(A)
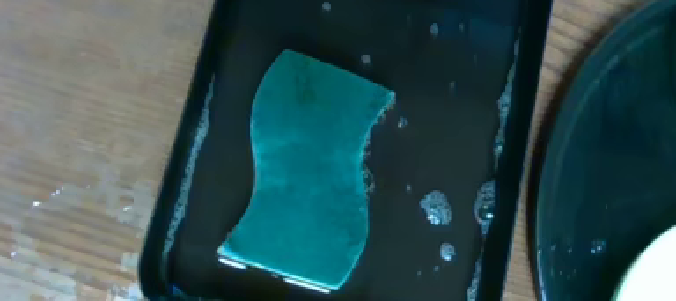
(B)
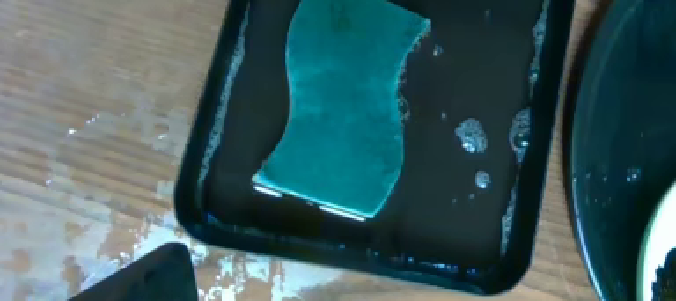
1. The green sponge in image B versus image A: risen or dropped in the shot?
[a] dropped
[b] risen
b
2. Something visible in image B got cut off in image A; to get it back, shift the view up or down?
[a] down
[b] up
a
